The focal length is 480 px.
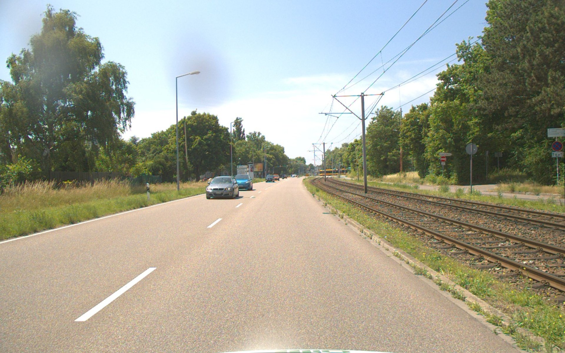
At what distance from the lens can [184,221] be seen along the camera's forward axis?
601 inches

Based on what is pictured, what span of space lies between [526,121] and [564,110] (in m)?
5.00

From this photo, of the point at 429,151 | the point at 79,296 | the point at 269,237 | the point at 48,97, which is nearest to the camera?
the point at 79,296

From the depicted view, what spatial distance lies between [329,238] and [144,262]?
4.78 m

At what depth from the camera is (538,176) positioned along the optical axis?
113 ft

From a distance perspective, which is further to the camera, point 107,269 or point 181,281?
point 107,269

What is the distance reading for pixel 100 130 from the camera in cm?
3612

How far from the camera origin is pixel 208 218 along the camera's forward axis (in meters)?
16.5

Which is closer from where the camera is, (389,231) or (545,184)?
(389,231)

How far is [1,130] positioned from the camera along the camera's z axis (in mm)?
38201

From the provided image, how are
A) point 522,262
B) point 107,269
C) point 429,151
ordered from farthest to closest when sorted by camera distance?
point 429,151, point 522,262, point 107,269

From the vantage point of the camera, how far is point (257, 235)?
1198 centimetres

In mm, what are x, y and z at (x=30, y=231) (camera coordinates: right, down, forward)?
(-6788, 1473, 12586)

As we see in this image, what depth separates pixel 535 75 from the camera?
28.0 m

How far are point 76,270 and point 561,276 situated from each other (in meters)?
7.16

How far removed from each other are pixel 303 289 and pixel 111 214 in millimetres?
14289

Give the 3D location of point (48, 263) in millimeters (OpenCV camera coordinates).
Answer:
(-4137, 1477, 8224)

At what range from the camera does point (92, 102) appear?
115 ft

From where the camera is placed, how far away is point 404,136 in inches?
2478

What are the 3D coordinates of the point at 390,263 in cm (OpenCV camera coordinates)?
(180, 148, 825)

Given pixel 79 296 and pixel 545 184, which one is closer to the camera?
pixel 79 296

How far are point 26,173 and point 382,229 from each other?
3016cm

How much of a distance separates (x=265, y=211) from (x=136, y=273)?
1227 cm
